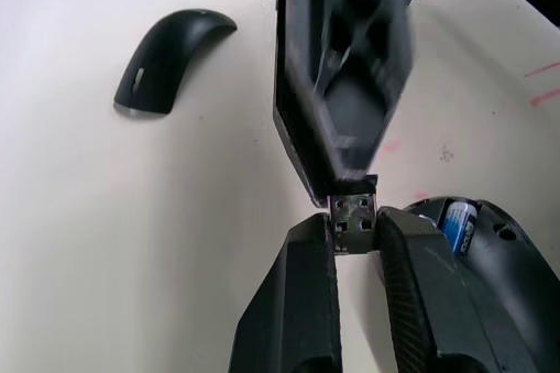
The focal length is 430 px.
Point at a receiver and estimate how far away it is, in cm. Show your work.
Pixel: (354, 219)
Endpoints: (352, 195), (352, 253)
Size in the image = 253 - 195 = 58 px
Real size ≈ 1.3 cm
Depth = focal length * real size / size in the image = 430 * 1.3 / 58 = 9.6 cm
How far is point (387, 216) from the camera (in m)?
0.095
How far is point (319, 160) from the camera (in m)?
0.093
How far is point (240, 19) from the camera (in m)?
0.356
